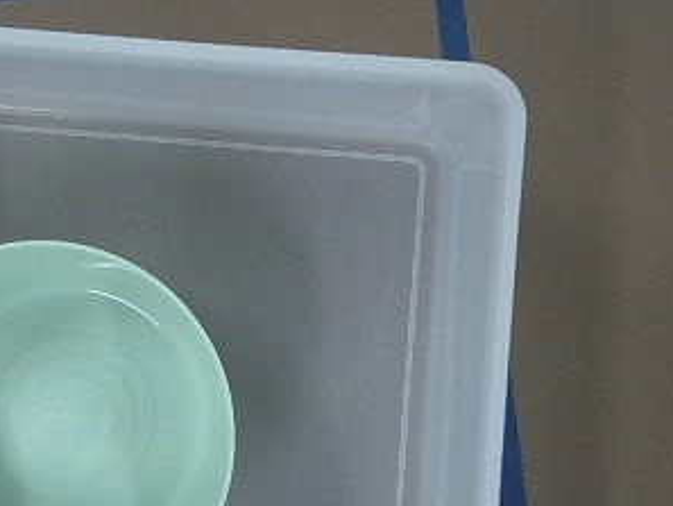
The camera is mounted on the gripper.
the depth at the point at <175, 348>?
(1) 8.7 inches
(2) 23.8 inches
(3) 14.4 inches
(3) 14.4 inches
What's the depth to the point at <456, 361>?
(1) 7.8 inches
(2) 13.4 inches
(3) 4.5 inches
(2) 13.4 inches
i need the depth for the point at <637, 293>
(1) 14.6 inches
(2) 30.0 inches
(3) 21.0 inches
(1) 14.6 inches
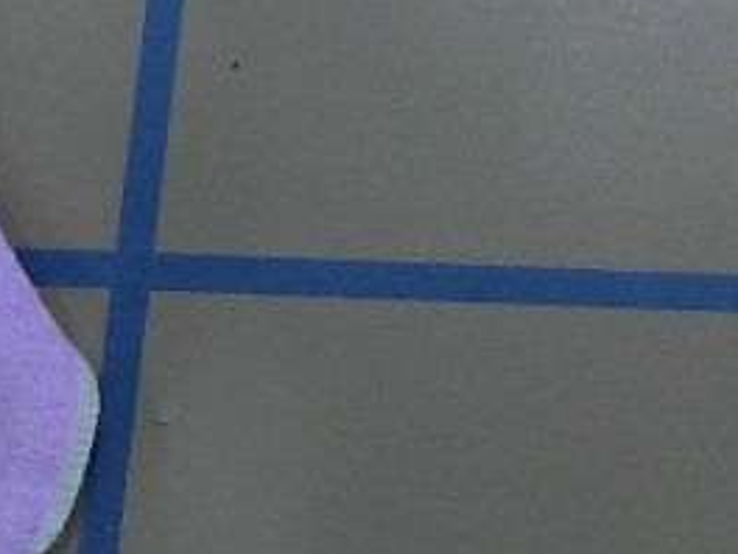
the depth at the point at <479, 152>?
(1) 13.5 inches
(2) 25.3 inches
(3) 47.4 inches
(1) 13.5 inches
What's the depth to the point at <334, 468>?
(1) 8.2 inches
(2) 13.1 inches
(2) 13.1 inches
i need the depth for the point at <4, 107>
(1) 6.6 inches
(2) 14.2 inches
(2) 14.2 inches
